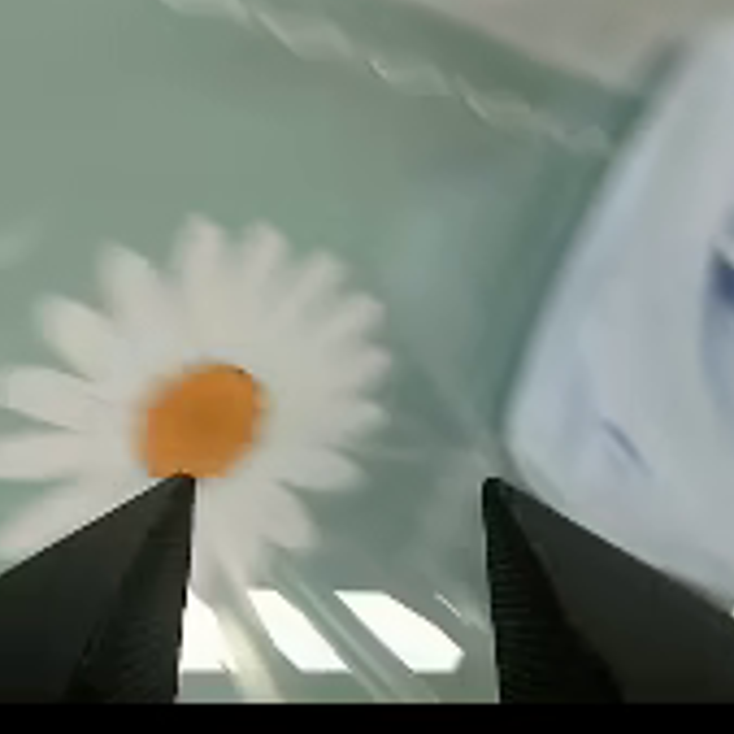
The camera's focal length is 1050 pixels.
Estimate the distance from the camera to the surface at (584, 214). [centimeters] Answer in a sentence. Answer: The camera sees the surface at (584, 214) at a depth of 34.3 centimeters.
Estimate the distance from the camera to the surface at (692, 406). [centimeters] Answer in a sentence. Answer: The camera sees the surface at (692, 406) at a depth of 39.8 centimeters.
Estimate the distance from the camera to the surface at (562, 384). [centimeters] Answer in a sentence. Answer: The camera sees the surface at (562, 384) at a depth of 36.1 centimeters.
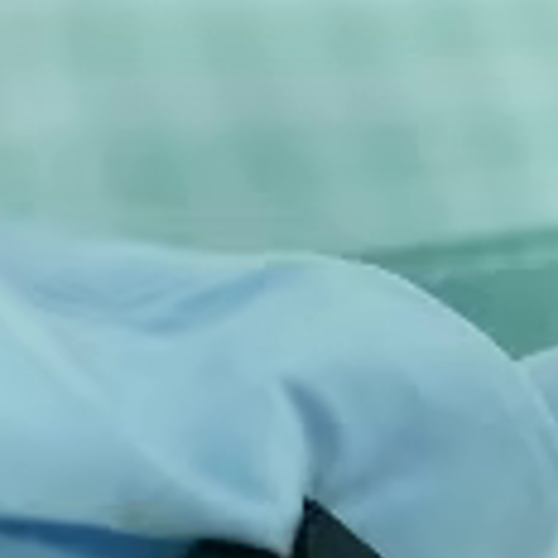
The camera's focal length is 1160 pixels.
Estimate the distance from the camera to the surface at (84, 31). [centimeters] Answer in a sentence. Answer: The camera sees the surface at (84, 31) at a depth of 58.4 centimeters.
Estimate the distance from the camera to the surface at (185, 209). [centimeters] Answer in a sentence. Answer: The camera sees the surface at (185, 209) at a depth of 56.7 centimeters.
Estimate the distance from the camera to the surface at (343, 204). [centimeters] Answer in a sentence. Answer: The camera sees the surface at (343, 204) at a depth of 61.2 centimeters.
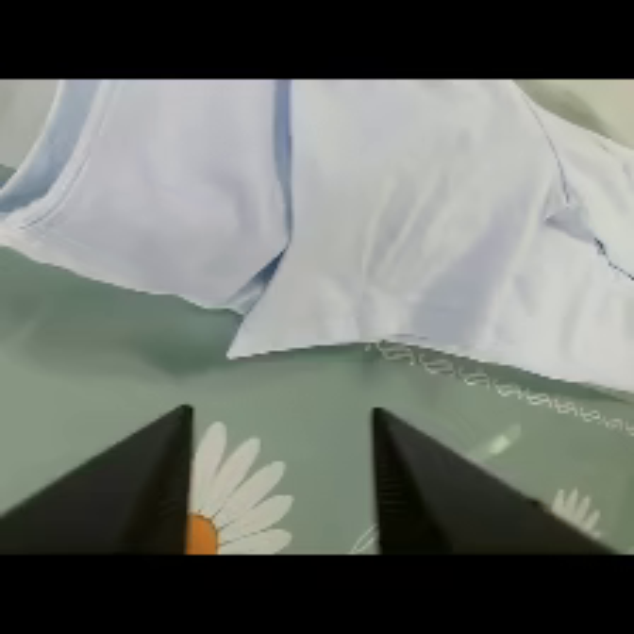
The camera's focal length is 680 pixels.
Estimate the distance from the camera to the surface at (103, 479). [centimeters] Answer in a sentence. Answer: The camera sees the surface at (103, 479) at a depth of 8.5 centimeters.
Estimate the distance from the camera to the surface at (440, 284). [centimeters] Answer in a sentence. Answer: The camera sees the surface at (440, 284) at a depth of 36.3 centimeters.
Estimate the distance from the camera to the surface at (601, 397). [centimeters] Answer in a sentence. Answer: The camera sees the surface at (601, 397) at a depth of 48.2 centimeters.
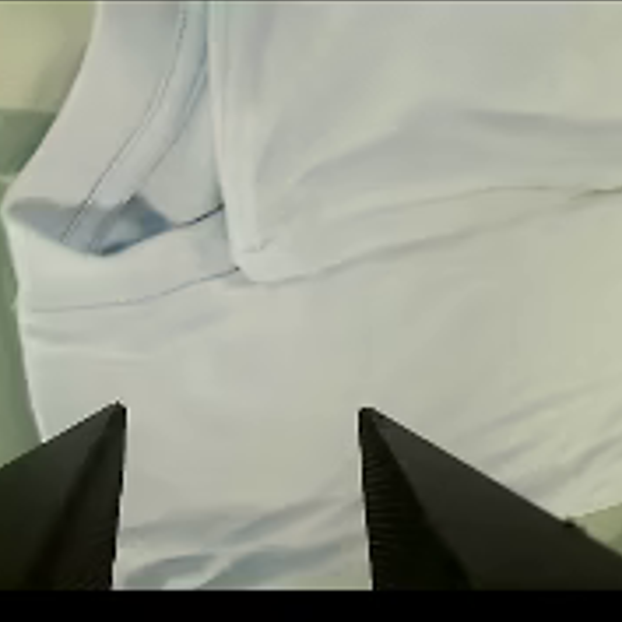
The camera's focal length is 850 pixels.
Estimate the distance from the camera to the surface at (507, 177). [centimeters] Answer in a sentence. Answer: The camera sees the surface at (507, 177) at a depth of 31.8 centimeters.
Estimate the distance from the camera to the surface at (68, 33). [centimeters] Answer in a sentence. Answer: The camera sees the surface at (68, 33) at a depth of 21.3 centimeters.
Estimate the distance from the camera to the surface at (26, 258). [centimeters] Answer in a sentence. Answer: The camera sees the surface at (26, 258) at a depth of 24.3 centimeters.
